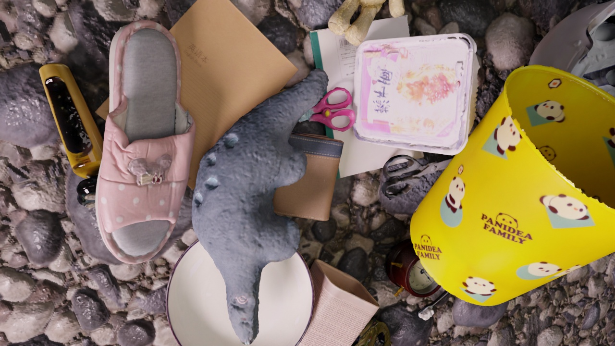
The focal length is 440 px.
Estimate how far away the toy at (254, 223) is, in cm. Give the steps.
Opposite edges: (293, 84), (248, 344)
Real span: about 32.5 cm
Span in pixels = sqrt((293 - 248)^2 + (344 - 84)^2) = 264 px
Distance from the camera = focal length * real span / span in pixels = 440 * 32.5 / 264 = 54.2 cm
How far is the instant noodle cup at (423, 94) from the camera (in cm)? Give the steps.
Opposite edges: (353, 94), (475, 94)
Real span: about 15.5 cm
Span in pixels = 475 - 353 = 122 px
Distance from the camera = focal length * real span / span in pixels = 440 * 15.5 / 122 = 55.9 cm
